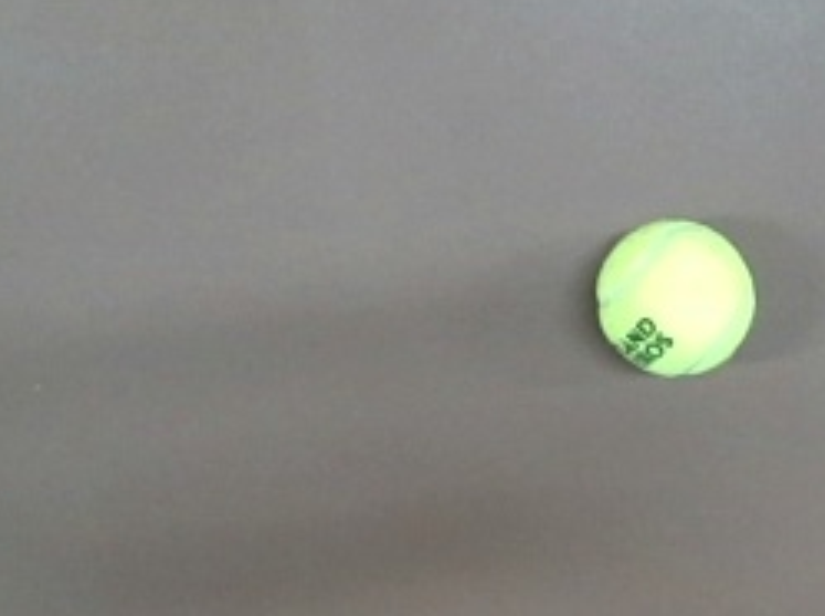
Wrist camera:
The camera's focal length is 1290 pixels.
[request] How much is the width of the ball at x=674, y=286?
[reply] Approximately 66 mm.
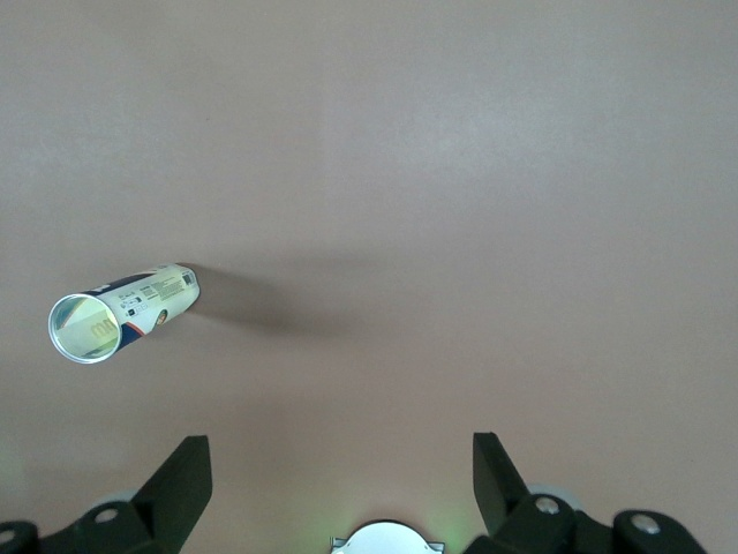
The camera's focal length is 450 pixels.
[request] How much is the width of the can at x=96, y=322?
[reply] Approximately 69 mm.
